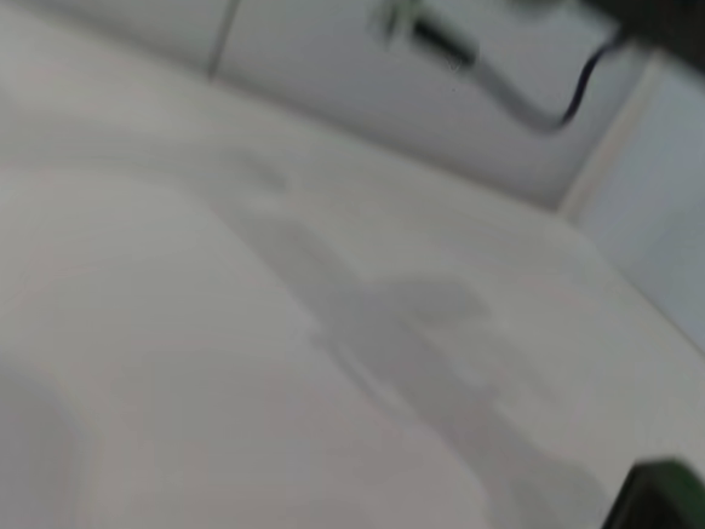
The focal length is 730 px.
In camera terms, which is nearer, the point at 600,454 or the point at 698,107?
the point at 600,454

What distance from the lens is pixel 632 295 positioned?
573 mm

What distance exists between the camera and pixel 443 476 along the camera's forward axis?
0.284 m

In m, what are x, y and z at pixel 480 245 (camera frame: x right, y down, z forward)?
(0.092, -0.014, 0.523)

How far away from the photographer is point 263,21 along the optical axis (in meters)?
0.540

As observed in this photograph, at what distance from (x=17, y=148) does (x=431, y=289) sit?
0.223 metres

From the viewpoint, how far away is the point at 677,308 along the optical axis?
54.8cm

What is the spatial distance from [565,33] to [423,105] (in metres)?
0.129

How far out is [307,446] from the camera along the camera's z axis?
0.873 feet

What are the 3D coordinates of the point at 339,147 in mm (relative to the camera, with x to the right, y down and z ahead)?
(-10, -91, 566)

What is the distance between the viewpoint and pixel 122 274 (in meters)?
0.303

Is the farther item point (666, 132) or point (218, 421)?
point (666, 132)

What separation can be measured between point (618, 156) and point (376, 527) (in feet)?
1.597

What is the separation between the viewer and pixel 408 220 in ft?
1.650

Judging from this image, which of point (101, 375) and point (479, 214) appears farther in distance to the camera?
point (479, 214)

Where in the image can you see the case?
[674, 509]

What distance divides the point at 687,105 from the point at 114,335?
50.0cm

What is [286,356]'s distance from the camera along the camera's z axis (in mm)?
304
